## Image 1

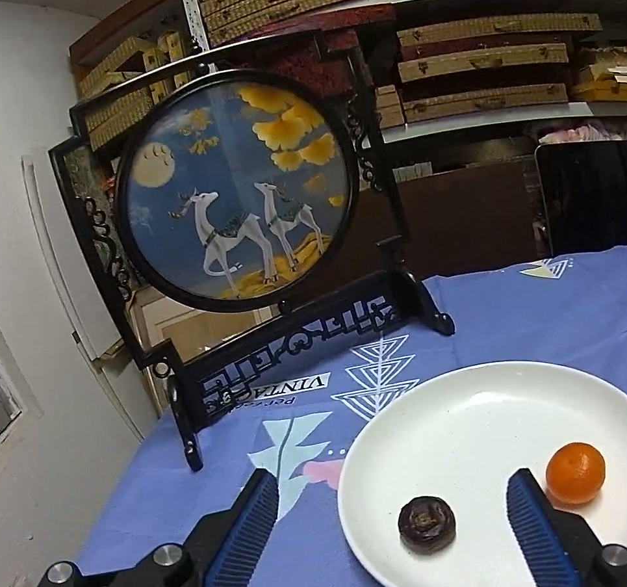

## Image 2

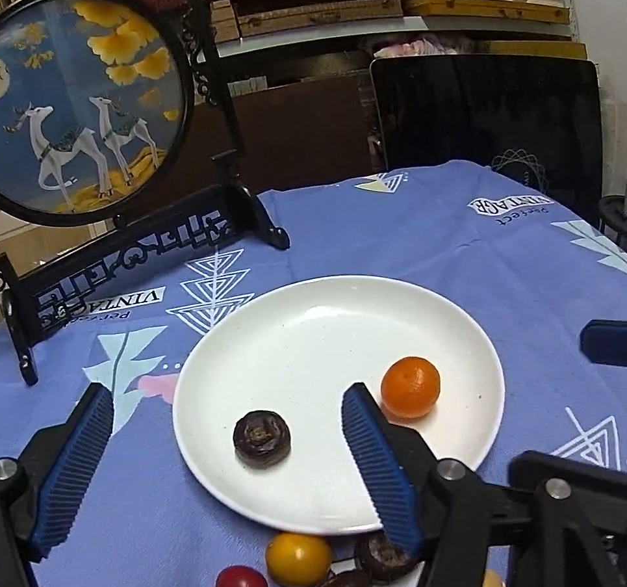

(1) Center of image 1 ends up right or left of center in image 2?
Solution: left
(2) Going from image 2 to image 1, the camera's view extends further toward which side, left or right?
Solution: left
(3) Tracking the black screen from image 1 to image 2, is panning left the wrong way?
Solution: no
